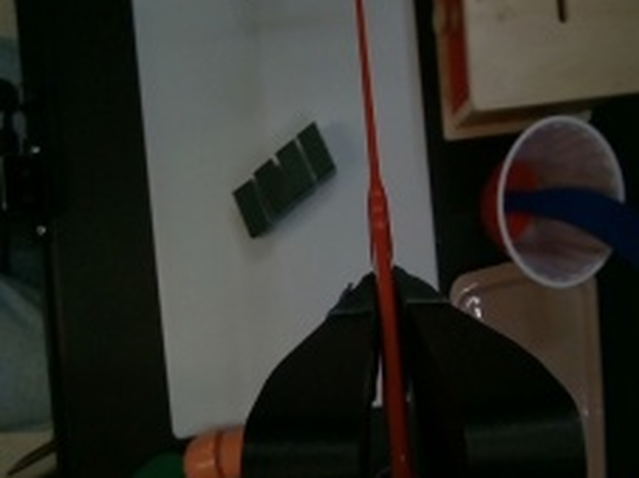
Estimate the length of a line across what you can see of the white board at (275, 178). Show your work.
True size: about 27.0 cm
Endpoints: (152, 190), (425, 165)
Apparent size = sqrt((425 - 152)^2 + (190 - 165)^2) = 274 px
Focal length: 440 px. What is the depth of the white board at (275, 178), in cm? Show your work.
Distance from the camera = focal length * true size / apparent size = 440 * 27.0 / 274 = 43.4 cm
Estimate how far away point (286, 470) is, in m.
0.070
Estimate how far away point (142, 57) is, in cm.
43.0
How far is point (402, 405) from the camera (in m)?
0.104
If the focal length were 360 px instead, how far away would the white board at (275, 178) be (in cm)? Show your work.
Distance from the camera = focal length * true size / apparent size = 360 * 27.0 / 274 = 35.5 cm
